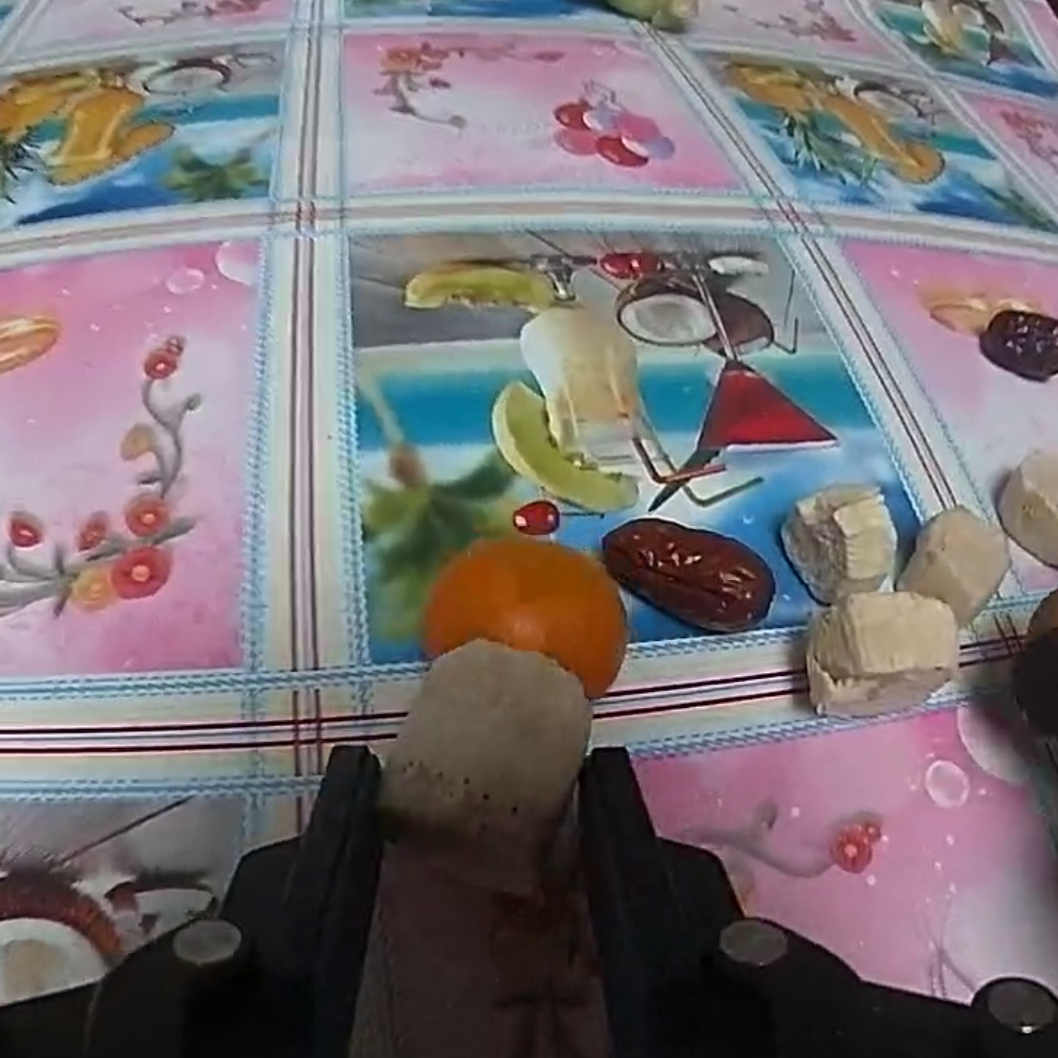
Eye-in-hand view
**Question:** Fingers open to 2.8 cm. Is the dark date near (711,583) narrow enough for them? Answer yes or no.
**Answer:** Yes.

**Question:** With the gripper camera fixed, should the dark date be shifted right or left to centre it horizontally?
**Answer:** Left.

